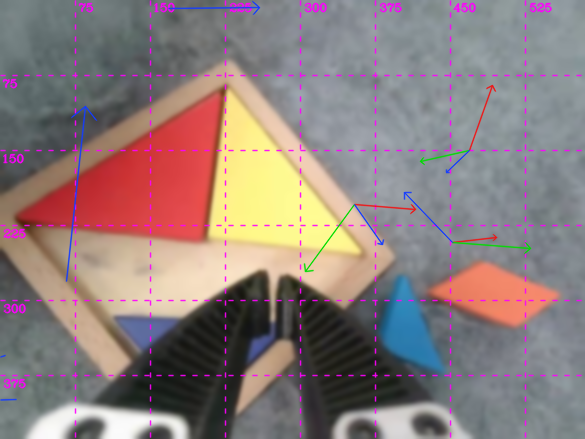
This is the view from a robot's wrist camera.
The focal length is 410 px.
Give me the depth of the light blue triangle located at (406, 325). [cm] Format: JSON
{"value_cm": 18.4}
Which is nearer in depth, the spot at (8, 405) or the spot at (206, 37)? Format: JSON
{"value": "spot at (8, 405)"}
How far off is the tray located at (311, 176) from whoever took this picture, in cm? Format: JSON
{"value_cm": 18.9}
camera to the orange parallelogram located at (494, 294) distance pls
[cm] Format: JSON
{"value_cm": 19.9}
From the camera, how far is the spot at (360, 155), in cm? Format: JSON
{"value_cm": 20.9}
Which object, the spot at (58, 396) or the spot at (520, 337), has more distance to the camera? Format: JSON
{"value": "spot at (520, 337)"}
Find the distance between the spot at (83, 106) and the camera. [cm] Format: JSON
{"value_cm": 17.8}
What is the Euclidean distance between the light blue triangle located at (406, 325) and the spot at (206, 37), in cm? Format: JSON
{"value_cm": 16.5}
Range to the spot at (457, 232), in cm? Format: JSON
{"value_cm": 21.3}
